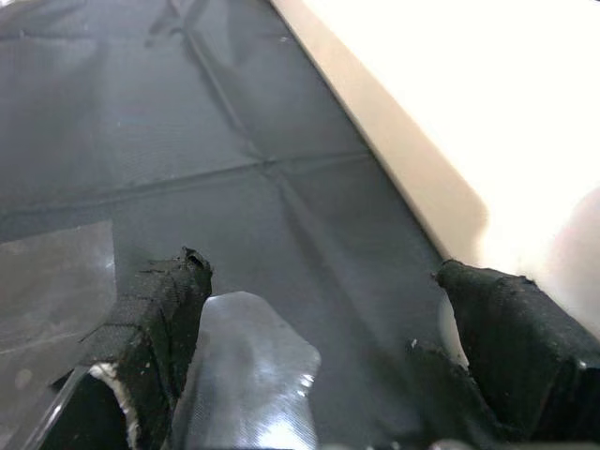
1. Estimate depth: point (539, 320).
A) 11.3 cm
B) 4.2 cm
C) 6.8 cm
C) 6.8 cm
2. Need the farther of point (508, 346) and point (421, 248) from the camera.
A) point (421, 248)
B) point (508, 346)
A) point (421, 248)
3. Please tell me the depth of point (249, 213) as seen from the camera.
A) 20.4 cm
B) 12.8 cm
A) 20.4 cm
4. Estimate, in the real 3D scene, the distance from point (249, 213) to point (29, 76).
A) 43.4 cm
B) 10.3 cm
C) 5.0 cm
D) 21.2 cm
D) 21.2 cm
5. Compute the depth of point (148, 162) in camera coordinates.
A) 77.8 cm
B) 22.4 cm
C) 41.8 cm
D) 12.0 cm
B) 22.4 cm
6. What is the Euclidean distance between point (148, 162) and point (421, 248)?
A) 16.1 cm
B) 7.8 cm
A) 16.1 cm
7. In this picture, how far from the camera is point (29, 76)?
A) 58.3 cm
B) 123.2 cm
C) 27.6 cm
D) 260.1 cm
C) 27.6 cm
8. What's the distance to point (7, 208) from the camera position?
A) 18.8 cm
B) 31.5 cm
A) 18.8 cm
